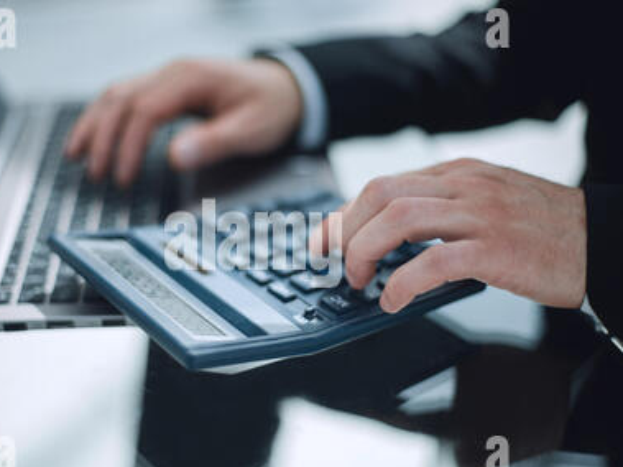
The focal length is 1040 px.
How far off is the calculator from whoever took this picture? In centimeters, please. 46.6 cm
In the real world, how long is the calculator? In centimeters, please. 18.7 cm
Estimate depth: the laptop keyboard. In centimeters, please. 56.9 cm
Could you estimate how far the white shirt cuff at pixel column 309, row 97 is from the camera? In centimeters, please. 64.3 cm
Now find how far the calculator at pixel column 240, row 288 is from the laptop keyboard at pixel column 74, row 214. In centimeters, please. 14.3 cm
